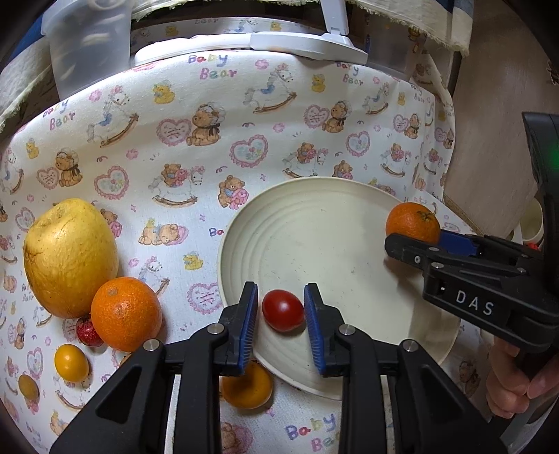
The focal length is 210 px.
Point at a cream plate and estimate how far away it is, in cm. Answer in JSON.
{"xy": [319, 229], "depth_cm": 18.9}
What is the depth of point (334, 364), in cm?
6.2
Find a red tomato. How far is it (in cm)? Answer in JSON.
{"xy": [282, 308], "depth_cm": 11.6}
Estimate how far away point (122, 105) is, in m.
0.106
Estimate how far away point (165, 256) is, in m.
0.164
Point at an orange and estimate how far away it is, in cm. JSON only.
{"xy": [412, 219], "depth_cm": 14.3}
